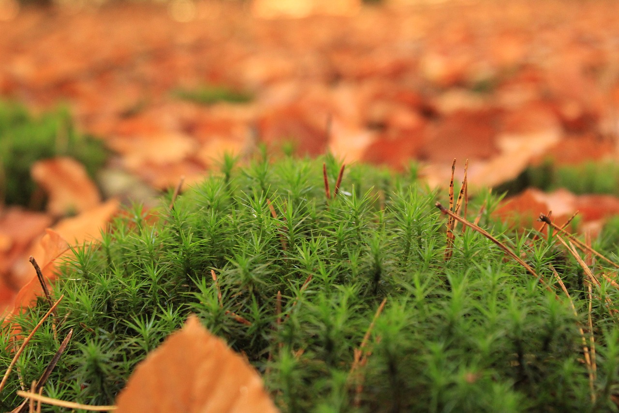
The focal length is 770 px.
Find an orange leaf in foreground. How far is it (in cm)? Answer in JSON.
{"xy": [194, 377], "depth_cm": 25.1}
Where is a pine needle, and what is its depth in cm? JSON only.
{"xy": [63, 402], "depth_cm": 26.5}
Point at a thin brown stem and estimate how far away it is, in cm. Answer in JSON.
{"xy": [582, 338], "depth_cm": 26.8}
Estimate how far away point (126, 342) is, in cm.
27.8
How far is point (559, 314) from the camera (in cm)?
26.3
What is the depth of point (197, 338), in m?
0.249
